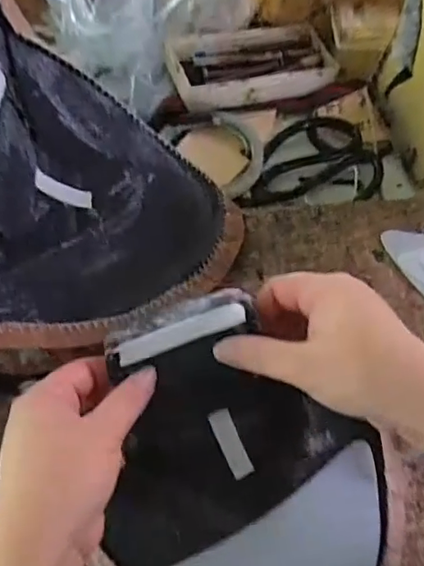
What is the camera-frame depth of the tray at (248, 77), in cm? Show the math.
Edge pixels: (170, 77), (334, 58)
True size parallel to the image plane ≈ 15.0 cm
Size in the image = sqrt((334 - 170)^2 + (77 - 58)^2) = 165 px
Focal length ≈ 560 px
Depth = focal length * true size / size in the image = 560 * 15.0 / 165 = 50.9 cm
